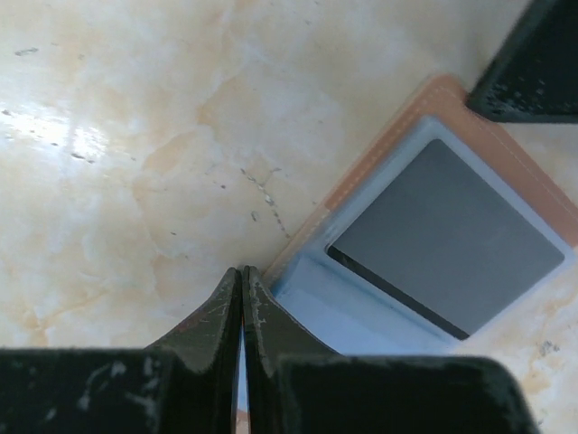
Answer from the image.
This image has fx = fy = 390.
[request] Estimate the distance between the camera and the point at (247,292). Measure in m.
[reply] approx. 0.113 m
[request] please estimate depth for the point at (429,289)
Measure in m.
[reply] approx. 0.169 m
[request] Give an estimate of the distance between the point at (82,316) and the point at (407,50). Measure in m.
[reply] approx. 0.148 m
